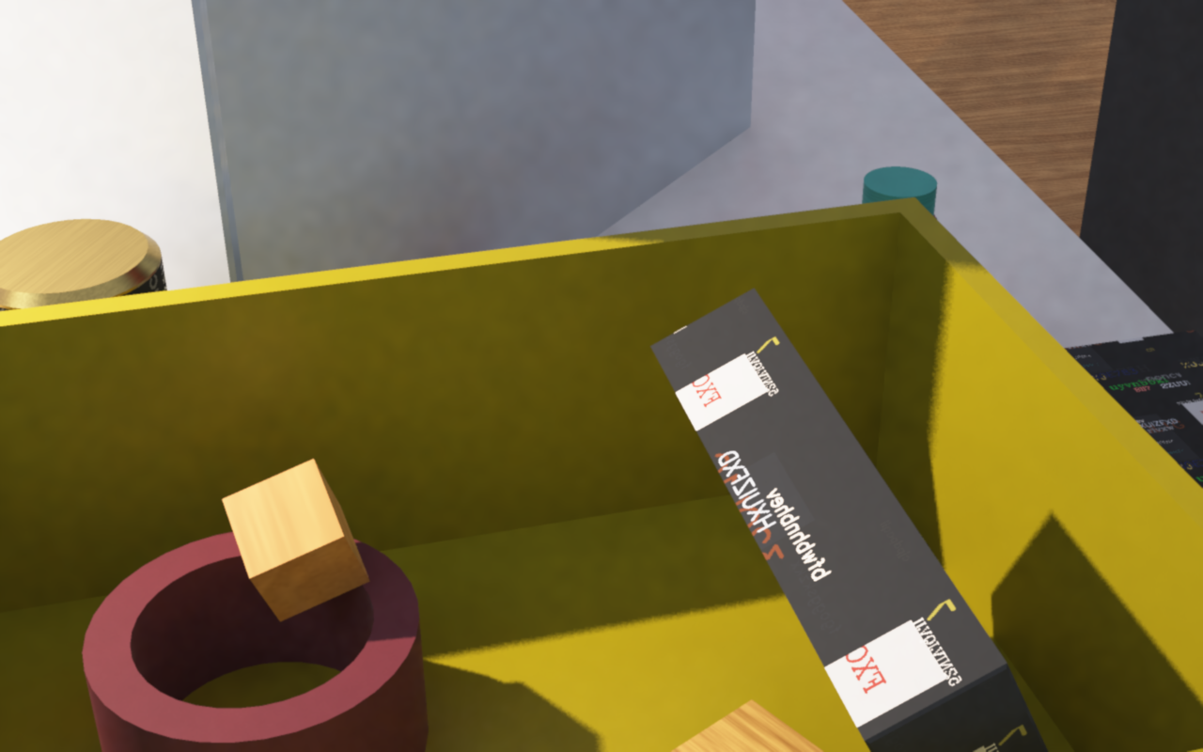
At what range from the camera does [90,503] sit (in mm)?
599

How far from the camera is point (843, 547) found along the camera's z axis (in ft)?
1.42

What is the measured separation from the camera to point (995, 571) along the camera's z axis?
0.59 metres

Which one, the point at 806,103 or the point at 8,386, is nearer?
the point at 8,386

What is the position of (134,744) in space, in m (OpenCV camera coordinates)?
(-0.139, 0.109, 0.498)

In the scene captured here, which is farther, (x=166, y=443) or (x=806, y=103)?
(x=806, y=103)

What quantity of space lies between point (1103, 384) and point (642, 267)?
0.20 m

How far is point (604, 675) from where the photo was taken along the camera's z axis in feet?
1.91

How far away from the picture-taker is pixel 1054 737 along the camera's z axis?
553 millimetres

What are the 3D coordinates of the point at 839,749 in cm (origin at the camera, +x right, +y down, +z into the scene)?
(7.8, 12.2, 54.9)

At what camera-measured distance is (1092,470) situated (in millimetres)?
510

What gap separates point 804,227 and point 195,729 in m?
0.28

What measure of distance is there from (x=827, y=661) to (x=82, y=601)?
32.3 centimetres

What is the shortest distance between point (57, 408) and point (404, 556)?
14.1 cm

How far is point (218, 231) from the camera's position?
63.7 centimetres

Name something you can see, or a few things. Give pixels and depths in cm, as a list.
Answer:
- cube (295,540): 52.4 cm

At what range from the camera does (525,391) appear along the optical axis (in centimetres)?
62.2

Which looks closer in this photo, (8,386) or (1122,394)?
(8,386)
